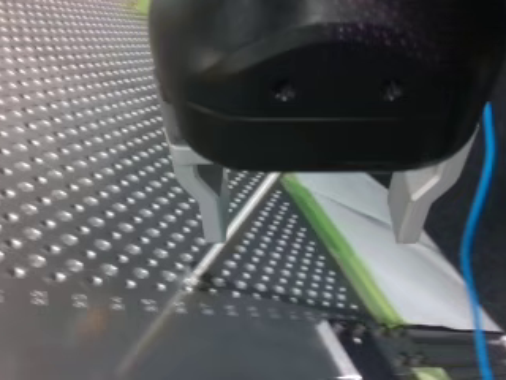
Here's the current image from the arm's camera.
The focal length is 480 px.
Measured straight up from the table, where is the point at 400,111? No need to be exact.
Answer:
7 inches.
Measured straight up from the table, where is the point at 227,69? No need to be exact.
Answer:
6 inches.
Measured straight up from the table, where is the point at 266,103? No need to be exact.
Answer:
6 inches.
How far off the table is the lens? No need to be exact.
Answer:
7 inches.
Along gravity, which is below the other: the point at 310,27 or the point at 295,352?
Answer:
The point at 295,352.
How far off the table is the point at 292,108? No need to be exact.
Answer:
6 inches.
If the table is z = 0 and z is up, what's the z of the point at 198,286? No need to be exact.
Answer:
0 inches.
